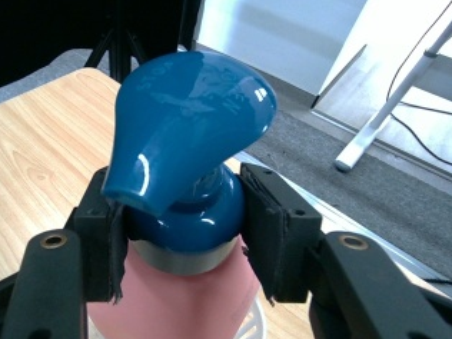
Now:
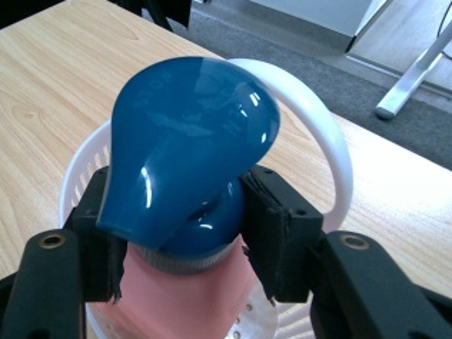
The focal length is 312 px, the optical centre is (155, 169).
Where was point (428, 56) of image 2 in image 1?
[379, 116]
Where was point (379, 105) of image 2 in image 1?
[338, 158]
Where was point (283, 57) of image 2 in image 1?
hidden
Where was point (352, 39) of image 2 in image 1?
[316, 97]
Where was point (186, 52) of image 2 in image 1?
hidden
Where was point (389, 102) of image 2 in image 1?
[347, 155]
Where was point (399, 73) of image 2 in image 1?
[356, 130]
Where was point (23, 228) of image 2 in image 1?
hidden
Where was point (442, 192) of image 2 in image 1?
hidden
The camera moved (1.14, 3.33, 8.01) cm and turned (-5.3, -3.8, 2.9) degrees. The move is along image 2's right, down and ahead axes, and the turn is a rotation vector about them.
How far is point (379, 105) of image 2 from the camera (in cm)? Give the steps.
Same point in image 1: (338, 158)
Lens distortion: small
With the camera's turn undone = (338, 158) rotated by (5.3, 3.8, -2.9) degrees = (367, 118)
Shift in y = 118 − 105 = 13 px
Pixels from centre = 118 − 169 = -51 px
Depth = (focal length × move down − pixels from centre × move ahead) ÷ shift = (312 × 3.33 − (-51) × 8.01) ÷ 13 = (1038.96 − (-408.51)) ÷ 13 = 1447.47 ÷ 13 = 111.3 cm
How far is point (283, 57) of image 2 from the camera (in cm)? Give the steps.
Same point in image 1: hidden, so can't triangulate
Depth by eye ≈ 134.4 cm
